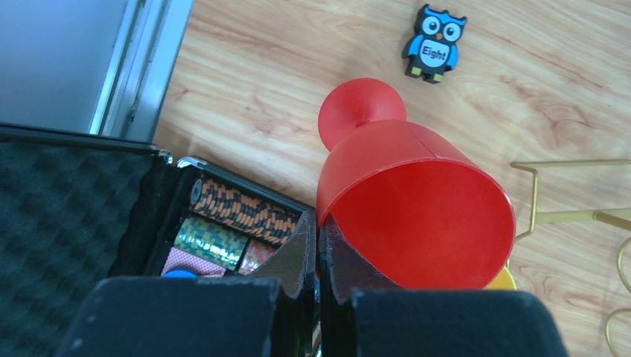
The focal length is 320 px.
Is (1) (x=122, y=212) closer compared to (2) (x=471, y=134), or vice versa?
(1) (x=122, y=212)

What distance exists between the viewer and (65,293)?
297 millimetres

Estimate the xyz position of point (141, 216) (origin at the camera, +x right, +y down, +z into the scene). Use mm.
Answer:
(-182, 35, 322)

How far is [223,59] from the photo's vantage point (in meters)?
0.337

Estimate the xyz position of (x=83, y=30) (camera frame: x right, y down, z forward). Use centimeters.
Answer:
(-25.2, -16.1, 33.7)

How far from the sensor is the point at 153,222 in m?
0.326

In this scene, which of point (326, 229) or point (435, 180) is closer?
point (326, 229)

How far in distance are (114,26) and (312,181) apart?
0.898 feet

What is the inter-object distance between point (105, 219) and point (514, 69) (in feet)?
1.484

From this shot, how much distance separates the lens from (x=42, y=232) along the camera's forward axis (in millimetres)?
250

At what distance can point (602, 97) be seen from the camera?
14.54 inches

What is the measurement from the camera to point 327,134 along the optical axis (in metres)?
0.268

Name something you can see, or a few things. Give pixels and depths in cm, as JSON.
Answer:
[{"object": "empty red goblet", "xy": [416, 216], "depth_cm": 17.6}]

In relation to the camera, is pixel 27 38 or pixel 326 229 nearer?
pixel 326 229

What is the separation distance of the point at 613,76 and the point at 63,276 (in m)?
0.609

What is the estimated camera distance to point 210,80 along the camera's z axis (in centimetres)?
34.1

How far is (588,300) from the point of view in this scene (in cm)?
42.2

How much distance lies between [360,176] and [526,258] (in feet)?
1.284
